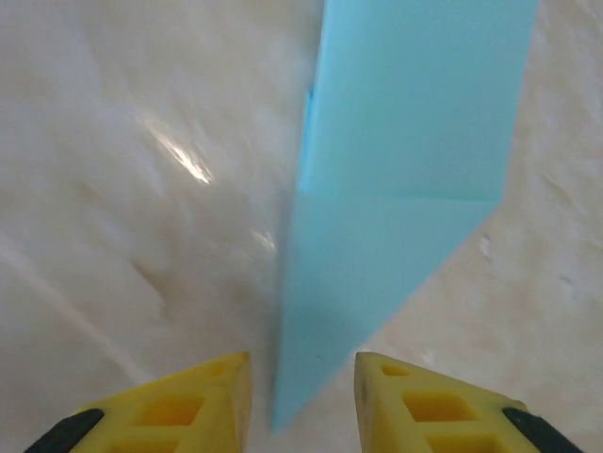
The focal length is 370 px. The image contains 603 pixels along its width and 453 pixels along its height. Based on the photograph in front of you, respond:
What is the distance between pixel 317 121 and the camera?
0.147 metres

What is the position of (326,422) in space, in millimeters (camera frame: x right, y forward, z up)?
(10, 154, -80)

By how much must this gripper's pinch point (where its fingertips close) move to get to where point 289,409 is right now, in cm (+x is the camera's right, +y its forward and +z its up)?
(-0.5, 5.7, -3.7)

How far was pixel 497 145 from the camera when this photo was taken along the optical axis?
166 mm

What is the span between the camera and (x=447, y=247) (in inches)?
6.40

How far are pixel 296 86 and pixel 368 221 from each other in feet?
0.201

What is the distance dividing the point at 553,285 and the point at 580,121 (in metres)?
0.080

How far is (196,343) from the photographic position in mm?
141

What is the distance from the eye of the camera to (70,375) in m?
0.131

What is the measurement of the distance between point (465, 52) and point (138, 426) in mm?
178

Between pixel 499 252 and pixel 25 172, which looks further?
pixel 499 252

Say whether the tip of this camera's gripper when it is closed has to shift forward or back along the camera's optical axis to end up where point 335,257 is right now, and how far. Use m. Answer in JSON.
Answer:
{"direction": "forward", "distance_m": 0.058}

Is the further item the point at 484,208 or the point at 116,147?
the point at 484,208

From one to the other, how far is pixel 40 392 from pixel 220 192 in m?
0.095

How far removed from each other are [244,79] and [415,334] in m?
0.127

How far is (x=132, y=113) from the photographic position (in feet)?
0.434

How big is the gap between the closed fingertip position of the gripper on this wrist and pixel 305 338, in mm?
57

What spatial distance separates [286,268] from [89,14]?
0.114 m

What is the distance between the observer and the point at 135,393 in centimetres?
7.0

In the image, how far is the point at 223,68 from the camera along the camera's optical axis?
0.139 metres

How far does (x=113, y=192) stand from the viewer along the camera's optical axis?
0.132 metres

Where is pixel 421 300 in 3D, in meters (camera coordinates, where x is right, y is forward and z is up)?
(0.052, 0.161, -0.030)

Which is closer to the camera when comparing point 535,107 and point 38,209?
point 38,209

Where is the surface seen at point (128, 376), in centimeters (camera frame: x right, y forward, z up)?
(-6.4, 13.6, -5.4)

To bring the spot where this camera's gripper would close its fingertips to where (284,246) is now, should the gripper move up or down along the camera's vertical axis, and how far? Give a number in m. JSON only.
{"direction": "up", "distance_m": 0.029}
